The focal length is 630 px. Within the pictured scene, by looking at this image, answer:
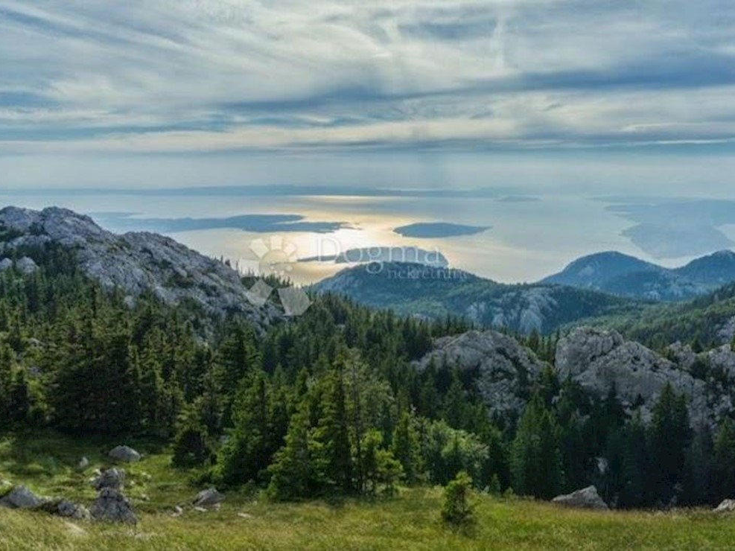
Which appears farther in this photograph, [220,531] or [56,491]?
[56,491]

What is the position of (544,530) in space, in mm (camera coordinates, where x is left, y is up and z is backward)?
(-10102, -14553, -36186)

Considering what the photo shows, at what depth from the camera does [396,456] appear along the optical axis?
6426 centimetres

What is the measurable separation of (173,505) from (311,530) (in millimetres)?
15030

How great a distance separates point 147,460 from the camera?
211 ft

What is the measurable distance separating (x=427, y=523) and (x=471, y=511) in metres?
2.75

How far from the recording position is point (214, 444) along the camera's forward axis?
68727 millimetres

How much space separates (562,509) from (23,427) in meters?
59.0

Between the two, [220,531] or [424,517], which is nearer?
[220,531]

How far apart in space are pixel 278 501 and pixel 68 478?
2022 centimetres

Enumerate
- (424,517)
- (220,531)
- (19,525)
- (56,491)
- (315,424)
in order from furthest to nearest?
(315,424) > (56,491) > (424,517) > (220,531) > (19,525)

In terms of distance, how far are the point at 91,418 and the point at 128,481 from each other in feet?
73.7

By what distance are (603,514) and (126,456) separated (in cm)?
4629

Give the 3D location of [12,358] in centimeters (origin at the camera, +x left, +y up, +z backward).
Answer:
(4314, -1009, -7568)

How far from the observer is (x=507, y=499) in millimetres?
50052

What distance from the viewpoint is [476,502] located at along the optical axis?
38.9 meters

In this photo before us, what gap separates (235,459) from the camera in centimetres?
5480

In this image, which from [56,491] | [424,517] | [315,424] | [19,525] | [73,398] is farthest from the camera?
[73,398]

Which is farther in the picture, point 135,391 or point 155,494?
point 135,391

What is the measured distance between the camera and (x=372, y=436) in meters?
51.6

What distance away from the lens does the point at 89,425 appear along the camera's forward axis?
73706mm

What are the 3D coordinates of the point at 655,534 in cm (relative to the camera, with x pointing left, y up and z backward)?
(-1510, -1361, -3338)

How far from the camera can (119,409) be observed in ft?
244
